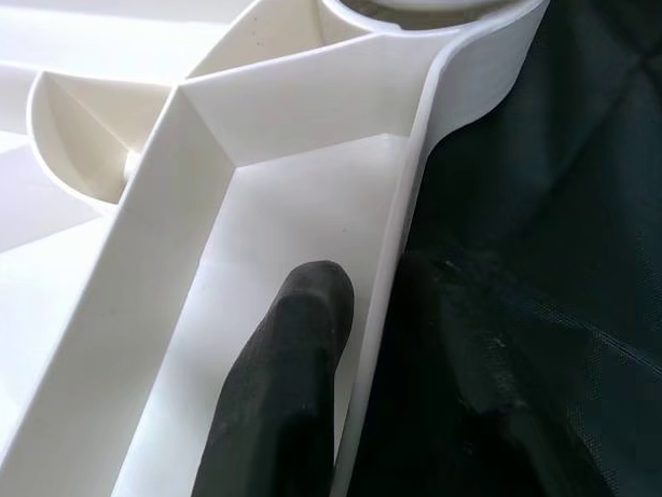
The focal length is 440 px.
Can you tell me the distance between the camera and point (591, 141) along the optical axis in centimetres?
11.6

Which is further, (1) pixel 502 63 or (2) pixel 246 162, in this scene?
(2) pixel 246 162

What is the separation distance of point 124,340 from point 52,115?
7.3 cm

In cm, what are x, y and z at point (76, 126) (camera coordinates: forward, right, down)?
(13.2, -7.9, -3.8)

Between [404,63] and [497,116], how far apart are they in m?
0.038

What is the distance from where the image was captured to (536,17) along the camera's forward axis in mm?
97

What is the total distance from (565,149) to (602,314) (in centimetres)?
4.5

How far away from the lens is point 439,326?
0.225 feet

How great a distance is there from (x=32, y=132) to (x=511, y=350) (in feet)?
0.442

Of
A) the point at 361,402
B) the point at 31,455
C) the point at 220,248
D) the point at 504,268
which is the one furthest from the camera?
the point at 220,248

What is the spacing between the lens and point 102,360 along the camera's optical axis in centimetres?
9.9

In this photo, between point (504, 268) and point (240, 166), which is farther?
point (240, 166)

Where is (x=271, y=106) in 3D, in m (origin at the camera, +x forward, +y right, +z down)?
(0.119, -0.016, -0.039)

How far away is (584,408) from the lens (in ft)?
0.298

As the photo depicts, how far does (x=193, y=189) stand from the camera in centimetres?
12.4

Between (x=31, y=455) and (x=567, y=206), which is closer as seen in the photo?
(x=31, y=455)

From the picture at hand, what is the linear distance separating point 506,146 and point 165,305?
10.4 cm

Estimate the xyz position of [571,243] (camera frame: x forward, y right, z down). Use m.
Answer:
(0.105, 0.060, -0.001)

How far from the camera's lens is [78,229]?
0.460 feet

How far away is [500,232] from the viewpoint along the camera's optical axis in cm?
10.9

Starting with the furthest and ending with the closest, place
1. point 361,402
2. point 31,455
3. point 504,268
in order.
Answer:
point 504,268 > point 31,455 > point 361,402

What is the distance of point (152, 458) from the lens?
4.35 inches

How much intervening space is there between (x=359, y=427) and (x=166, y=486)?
0.224ft
